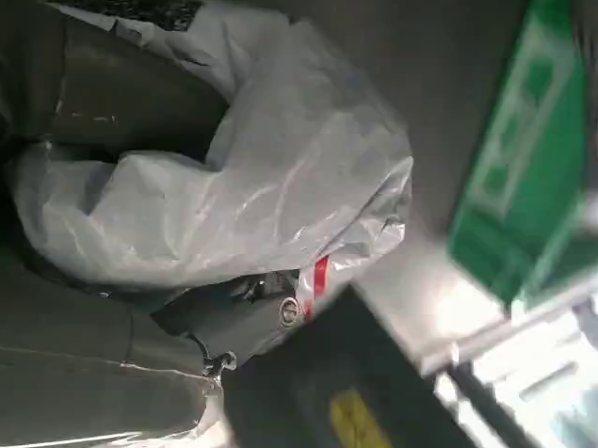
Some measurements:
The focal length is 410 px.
Point (322, 374) appears at a camera distance of 294 mm.
The distance between the camera and point (380, 394) comes out to 282 mm.
Point (363, 334) lies at roughly 315 mm from the camera.
Between point (363, 346) and point (344, 42), the one more in the foreground is point (344, 42).
Taking depth into account, point (363, 334) and point (260, 404) are 93 mm apart.
